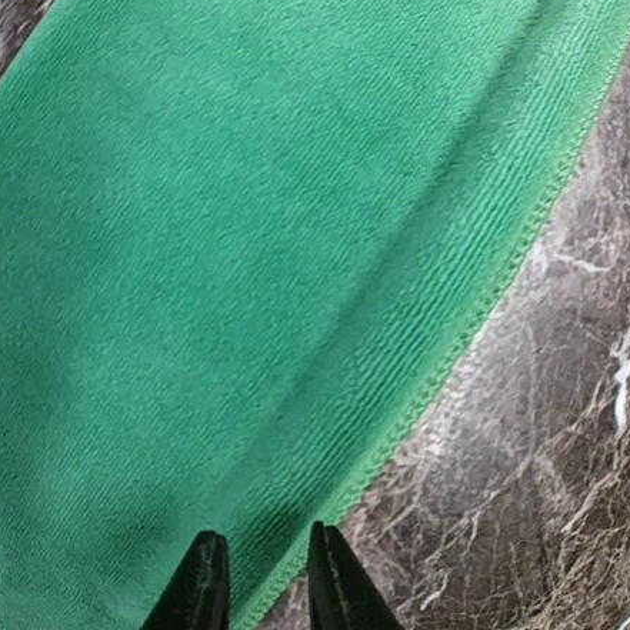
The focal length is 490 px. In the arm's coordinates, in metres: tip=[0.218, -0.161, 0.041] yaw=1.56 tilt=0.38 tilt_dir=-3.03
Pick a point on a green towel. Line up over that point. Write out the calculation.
Green towel: pixel (252, 186)
Spot straight below the gripper: (272, 510)
Offset right in the image ~ -0.004 m
Offset up in the image ~ 0.077 m
Image right, in the arm's axes = (cos(yaw), sin(yaw)) = (cos(1.56), sin(1.56)) = (0.011, 1.000)
Image up, in the arm's axes = (-sin(yaw), cos(yaw)) = (-1.000, 0.011)
Move = offset right * image right + offset up * image up = -0.004 * (0.011, 1.000) + 0.077 * (-1.000, 0.011) = (-0.077, -0.003) m
Target = tip + move = (0.218, -0.161) + (-0.077, -0.003) = (0.141, -0.164) m
Length of the move = sqrt((-0.077)**2 + (-0.003)**2) = 0.077 m
Lined up to begin with (within 0.02 m)? 0.077 >= 0.02, so no
